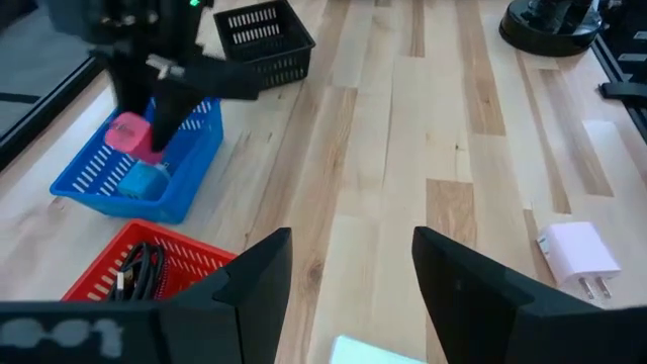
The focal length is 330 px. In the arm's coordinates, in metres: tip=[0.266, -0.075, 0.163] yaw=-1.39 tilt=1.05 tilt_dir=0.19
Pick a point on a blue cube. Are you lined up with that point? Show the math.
Blue cube: pixel (143, 182)
Where the gripper would land, going straight down: (344, 362)
Error right in the image ≈ -0.193 m
Error up in the image ≈ 0.153 m
Image right, in the arm's axes = (cos(yaw), sin(yaw)) = (cos(-1.39), sin(-1.39)) = (0.180, -0.984)
Image up, in the arm's axes = (-sin(yaw), cos(yaw)) = (0.984, 0.180)
Move = error right × image right + error up × image up = -0.193 × (0.180, -0.984) + 0.153 × (0.984, 0.180) = (0.116, 0.217) m
New position = tip + move = (0.266, -0.075) + (0.116, 0.217) = (0.382, 0.142) m
Length of the move = √(0.116² + 0.217²) = 0.246 m
Lined up (within 0.02 m)? 0.246 ≥ 0.02, so no
